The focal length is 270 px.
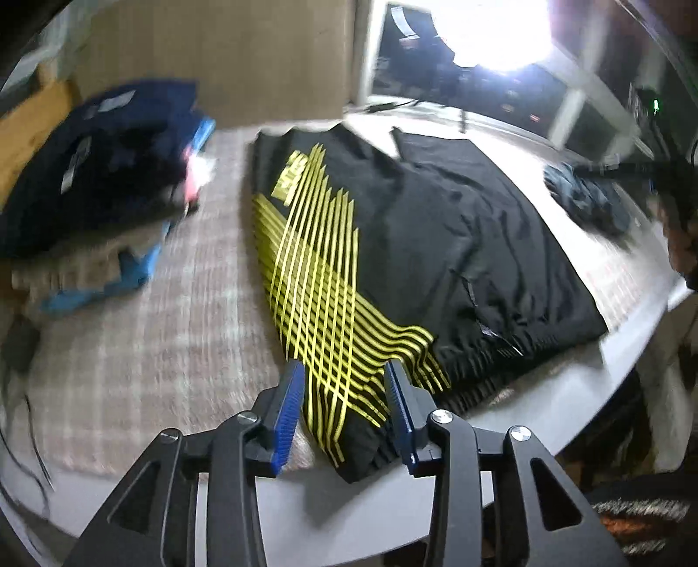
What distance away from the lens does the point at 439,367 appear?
0.194 m

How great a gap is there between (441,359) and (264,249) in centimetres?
18.8

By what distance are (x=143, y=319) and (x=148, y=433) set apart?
107 millimetres

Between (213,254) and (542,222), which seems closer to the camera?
(213,254)

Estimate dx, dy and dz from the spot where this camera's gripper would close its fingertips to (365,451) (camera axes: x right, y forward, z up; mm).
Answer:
(13, 28, -71)

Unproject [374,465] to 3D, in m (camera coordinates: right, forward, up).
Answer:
(0.019, 0.160, -0.120)

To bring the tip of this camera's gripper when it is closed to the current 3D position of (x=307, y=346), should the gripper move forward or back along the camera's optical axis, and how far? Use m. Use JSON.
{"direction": "forward", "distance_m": 0.067}

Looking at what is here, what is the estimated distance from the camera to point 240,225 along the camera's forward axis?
0.904ft

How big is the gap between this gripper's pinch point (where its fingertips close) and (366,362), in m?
0.068

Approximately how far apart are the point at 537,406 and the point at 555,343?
2.87 inches

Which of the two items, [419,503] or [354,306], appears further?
[354,306]

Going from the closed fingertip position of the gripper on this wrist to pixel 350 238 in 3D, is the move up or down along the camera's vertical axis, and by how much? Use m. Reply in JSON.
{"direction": "up", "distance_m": 0.090}

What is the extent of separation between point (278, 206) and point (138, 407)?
0.805 ft

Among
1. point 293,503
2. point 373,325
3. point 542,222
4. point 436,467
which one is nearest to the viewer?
point 436,467

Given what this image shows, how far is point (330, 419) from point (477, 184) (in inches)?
15.86

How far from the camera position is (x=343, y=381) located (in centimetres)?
18.5

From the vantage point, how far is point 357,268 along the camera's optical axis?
243 mm

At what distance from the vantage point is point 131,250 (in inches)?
7.67

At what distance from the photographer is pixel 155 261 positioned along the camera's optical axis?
233mm

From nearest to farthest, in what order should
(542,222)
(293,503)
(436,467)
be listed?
(436,467) < (293,503) < (542,222)

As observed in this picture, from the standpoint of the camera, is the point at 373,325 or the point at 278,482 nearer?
the point at 278,482

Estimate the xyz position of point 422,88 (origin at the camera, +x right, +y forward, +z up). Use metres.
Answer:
(0.219, 0.586, 0.596)

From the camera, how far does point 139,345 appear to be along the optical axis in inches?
7.24

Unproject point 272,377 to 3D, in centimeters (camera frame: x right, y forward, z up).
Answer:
(-5.6, 19.0, -6.3)

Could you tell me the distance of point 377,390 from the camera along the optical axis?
0.183 meters

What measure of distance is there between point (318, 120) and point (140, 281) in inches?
18.75

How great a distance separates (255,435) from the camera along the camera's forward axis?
0.071 metres
